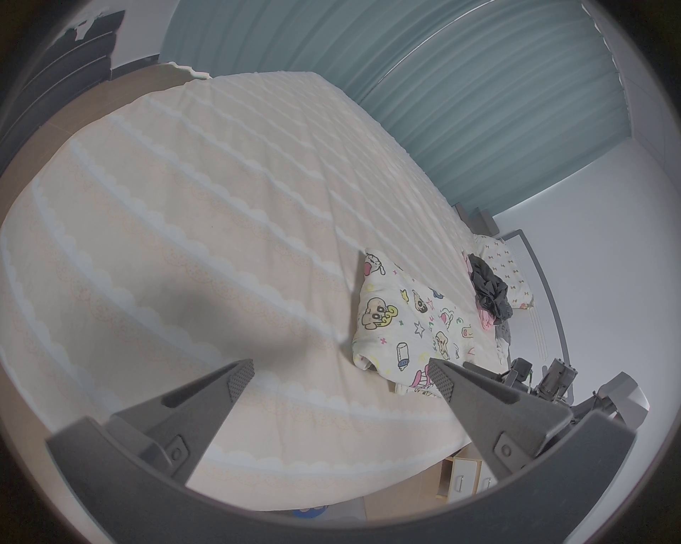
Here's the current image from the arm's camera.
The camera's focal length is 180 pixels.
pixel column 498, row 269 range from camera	44.5 in
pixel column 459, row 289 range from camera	23.7 in
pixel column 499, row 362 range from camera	30.7 in
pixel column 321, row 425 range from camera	6.3 in
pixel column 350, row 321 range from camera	9.3 in
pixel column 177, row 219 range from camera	5.8 in
